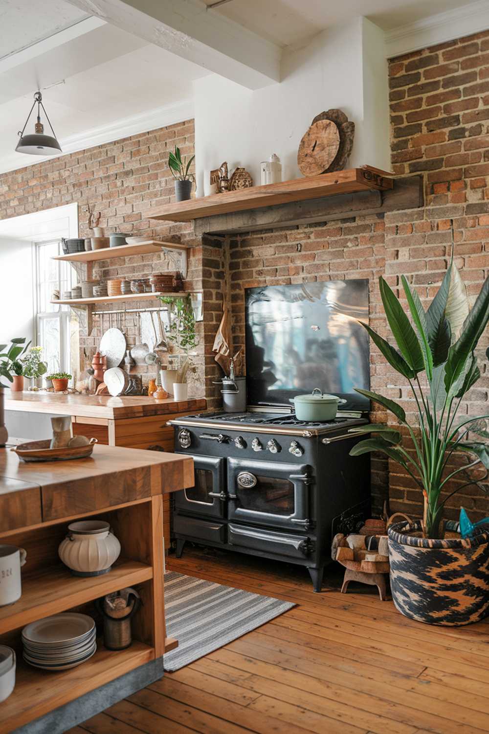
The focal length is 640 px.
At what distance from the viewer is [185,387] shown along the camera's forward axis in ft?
14.7

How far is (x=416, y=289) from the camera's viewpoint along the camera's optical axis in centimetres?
368

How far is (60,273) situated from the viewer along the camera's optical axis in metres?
6.61

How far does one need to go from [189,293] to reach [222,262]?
13.9 inches

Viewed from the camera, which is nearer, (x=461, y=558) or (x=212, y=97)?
(x=461, y=558)

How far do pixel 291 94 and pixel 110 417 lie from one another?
2274 mm

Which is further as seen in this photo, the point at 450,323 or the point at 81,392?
the point at 81,392

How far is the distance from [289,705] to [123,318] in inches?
141

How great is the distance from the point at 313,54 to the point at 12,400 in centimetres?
335

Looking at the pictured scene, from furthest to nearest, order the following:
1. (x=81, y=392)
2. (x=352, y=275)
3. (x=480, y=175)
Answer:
1. (x=81, y=392)
2. (x=352, y=275)
3. (x=480, y=175)

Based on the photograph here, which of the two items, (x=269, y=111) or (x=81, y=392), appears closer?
(x=269, y=111)

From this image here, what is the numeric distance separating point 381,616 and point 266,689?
2.97 feet

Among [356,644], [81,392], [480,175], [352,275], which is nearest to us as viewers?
[356,644]

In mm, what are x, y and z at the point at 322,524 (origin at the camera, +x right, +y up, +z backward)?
(432, -865, -3516)

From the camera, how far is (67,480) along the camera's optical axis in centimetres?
210

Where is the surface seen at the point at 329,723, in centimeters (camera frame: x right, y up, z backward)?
(30, -126, -225)

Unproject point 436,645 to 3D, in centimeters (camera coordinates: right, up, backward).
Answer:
(86, -124, -285)

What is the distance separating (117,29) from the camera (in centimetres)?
348

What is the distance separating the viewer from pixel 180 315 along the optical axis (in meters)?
4.68

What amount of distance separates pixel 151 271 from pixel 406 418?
2.40 m

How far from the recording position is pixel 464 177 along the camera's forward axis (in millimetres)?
3508

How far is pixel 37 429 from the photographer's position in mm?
4758

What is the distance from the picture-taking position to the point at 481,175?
345cm
